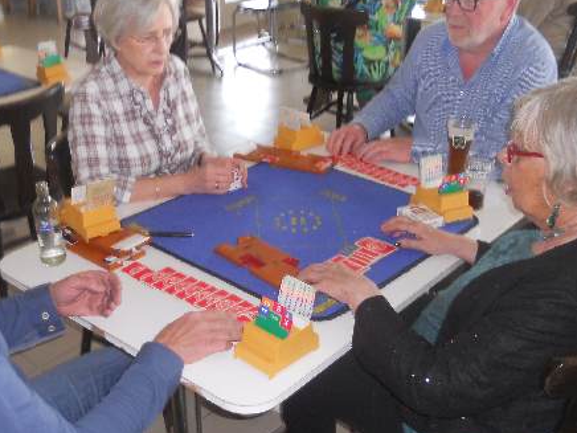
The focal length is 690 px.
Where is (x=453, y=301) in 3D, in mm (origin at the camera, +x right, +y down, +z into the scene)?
(336, 176, 1443)

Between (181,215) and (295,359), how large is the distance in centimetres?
64

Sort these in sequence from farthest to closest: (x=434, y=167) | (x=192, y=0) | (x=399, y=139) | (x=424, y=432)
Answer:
(x=192, y=0), (x=399, y=139), (x=434, y=167), (x=424, y=432)

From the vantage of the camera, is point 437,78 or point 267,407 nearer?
point 267,407

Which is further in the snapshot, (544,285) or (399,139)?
(399,139)

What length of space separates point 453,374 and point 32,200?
1.96 metres

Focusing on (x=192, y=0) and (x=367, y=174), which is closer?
(x=367, y=174)

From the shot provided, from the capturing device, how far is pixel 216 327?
128cm

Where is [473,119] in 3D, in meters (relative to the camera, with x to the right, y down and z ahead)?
(0.58, -0.30, 2.28)

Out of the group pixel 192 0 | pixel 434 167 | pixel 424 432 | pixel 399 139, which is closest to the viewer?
pixel 424 432

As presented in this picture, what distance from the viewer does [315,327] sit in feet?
4.54

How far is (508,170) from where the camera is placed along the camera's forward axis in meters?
1.42

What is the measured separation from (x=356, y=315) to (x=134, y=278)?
0.51 m

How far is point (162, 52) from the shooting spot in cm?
207

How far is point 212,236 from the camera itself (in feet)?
5.50

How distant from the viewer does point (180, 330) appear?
1263mm

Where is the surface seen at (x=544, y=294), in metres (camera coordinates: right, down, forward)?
(0.43, 0.13, 1.20)

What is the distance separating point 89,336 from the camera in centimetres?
218

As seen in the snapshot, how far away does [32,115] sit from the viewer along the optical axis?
2.37 metres

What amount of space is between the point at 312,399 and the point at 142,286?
0.49 meters

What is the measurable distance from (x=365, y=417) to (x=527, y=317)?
1.68ft

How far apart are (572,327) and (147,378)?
727 millimetres

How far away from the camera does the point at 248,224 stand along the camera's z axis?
1.73 meters
